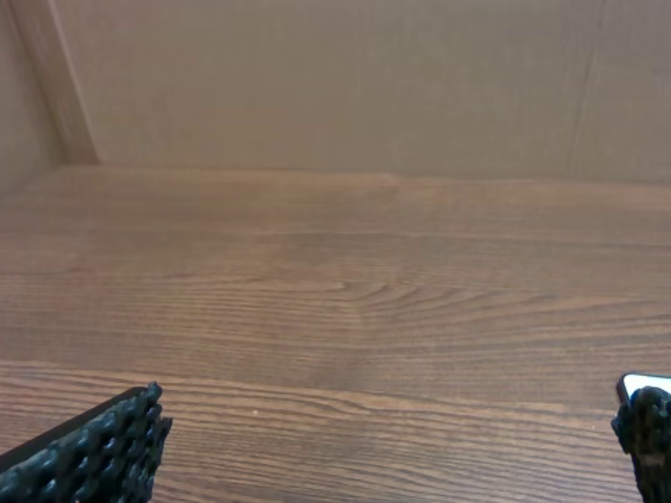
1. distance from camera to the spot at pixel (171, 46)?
Around 596 mm.
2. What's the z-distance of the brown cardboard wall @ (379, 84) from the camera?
Looks like 564 mm.
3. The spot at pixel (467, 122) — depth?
Its depth is about 562 mm.
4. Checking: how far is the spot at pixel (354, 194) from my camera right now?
565 mm.
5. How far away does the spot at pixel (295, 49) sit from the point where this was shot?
Its depth is about 565 mm.
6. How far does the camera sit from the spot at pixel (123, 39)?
605 mm, roughly.
